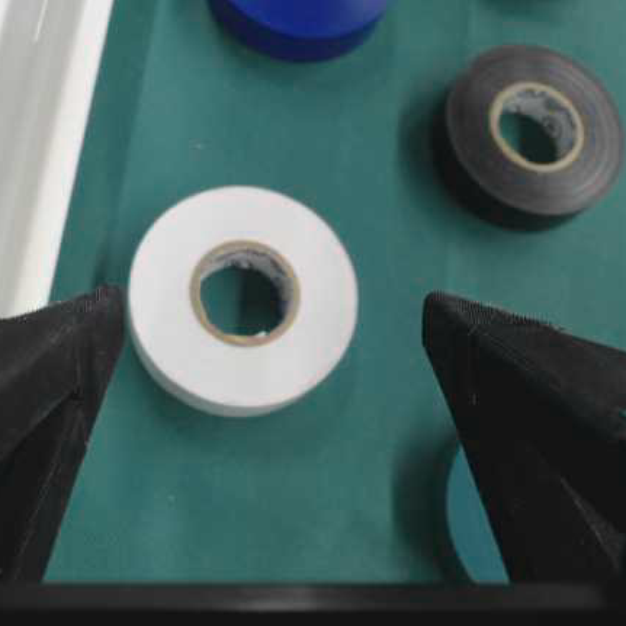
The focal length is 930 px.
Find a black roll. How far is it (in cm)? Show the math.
Position in the image: (513, 190)
Endpoints: (447, 126), (624, 149)
Apparent span = √((624 - 447)² + (149 - 126)²) = 178 px
Real span ≈ 6.8 cm
Distance from the camera = focal length · real span / apparent span = 930 · 6.8 / 178 = 35.5 cm
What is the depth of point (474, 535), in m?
0.289
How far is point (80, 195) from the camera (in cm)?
32.0
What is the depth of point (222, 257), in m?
0.309
